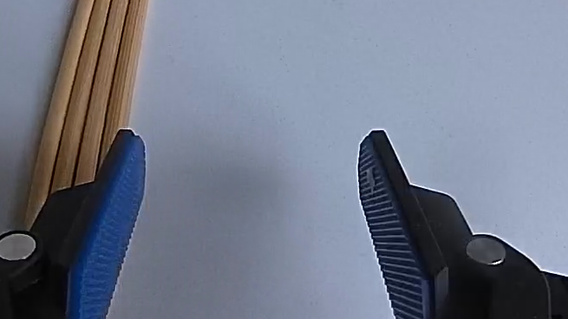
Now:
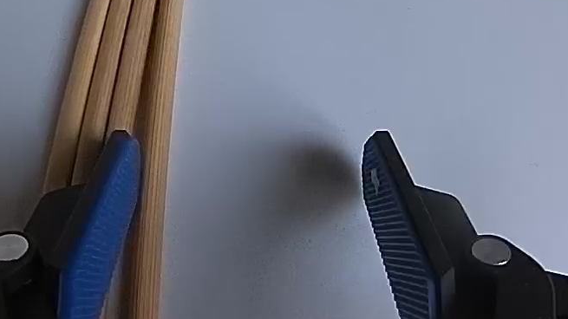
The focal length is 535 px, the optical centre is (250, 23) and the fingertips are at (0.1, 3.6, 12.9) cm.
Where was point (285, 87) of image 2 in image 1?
[259, 89]
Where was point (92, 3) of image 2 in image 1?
[75, 20]
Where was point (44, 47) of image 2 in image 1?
[34, 60]
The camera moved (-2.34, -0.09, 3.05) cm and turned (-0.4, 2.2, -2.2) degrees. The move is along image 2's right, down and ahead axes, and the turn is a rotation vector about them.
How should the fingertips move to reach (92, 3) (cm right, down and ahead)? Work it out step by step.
In image 1: (75, 20)
Lens distortion: small
With the camera's turn undone = (75, 20) rotated by (0.4, -2.2, 2.2) degrees = (52, 9)
Parallax in x = 52 - 92 = -40 px
Pixels from centre = 52 - 250 = -198 px
Depth = (focal length * move right - pixels from centre * move ahead) / parallax = (535 * (-2.34) - (-198) * 3.05) / (-40) = (-1251.9 - (-603.9)) / (-40) = -648 / (-40) = 16.2 cm
Right of the camera = (x - centre x) * depth / focal length = (92 - 250) * 16.2 / 535 = -4.8 cm
Down from the camera = (y - centre y) * depth / focal length = (3 - 23) * 16.2 / 535 = -0.6 cm
From the fingertips = (right, down, depth) - fingertips = (-4.8, -0.6, 16.2) - (0.1, 3.6, 12.9) = (-4.9, -4.2, 3.3) cm
Is that point where the fingertips would close? no
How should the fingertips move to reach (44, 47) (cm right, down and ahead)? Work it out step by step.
In image 1: (34, 60)
Lens distortion: too large to triangulate
Depth ~ 15.2 cm
Right of the camera ~ -6.2 cm
Down from the camera ~ 0.7 cm
From the fingertips = (right, down, depth) - fingertips = (-6.2, 0.7, 15.2) - (0.1, 3.6, 12.9) = (-6.3, -2.9, 2.3) cm
Is that point where the fingertips would close? no
